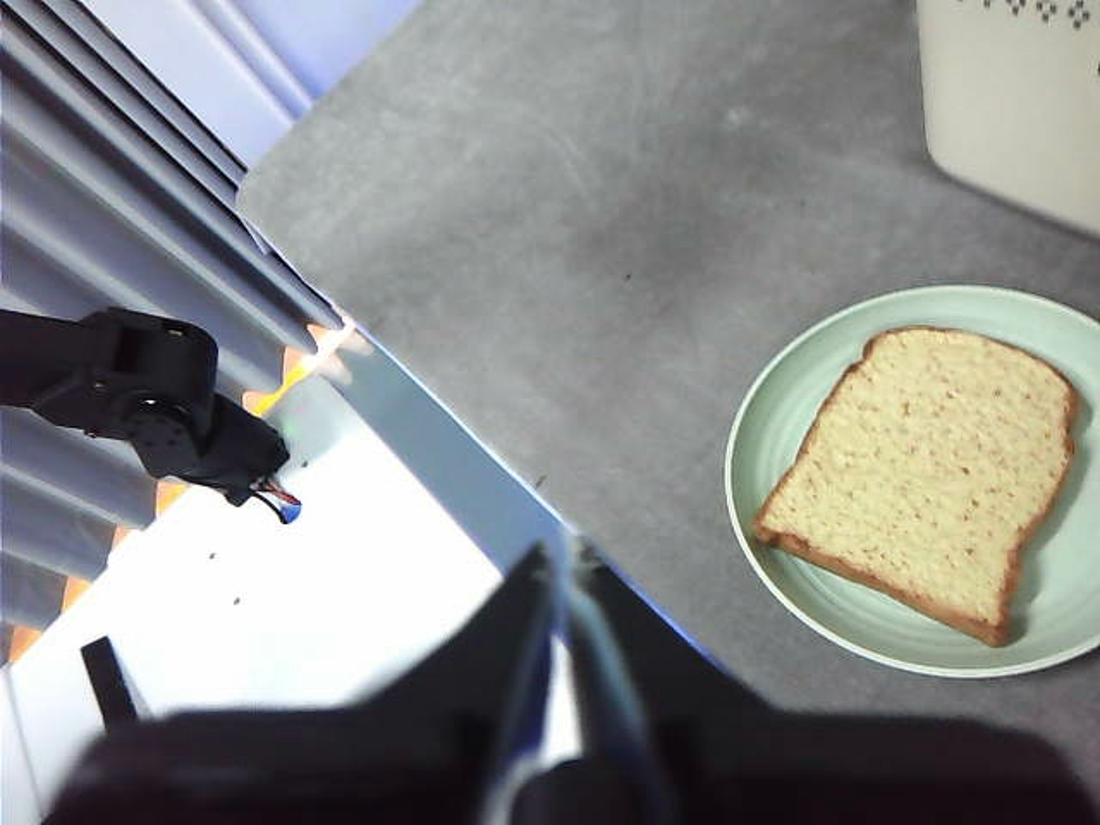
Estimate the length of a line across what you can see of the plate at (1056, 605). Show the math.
Real size ≈ 19.1 cm
Opposite edges: (912, 291), (912, 671)
Size in the image = 671 - 291 = 380 px
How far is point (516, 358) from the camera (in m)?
0.53
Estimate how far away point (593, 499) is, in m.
0.46
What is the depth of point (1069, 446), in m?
0.35
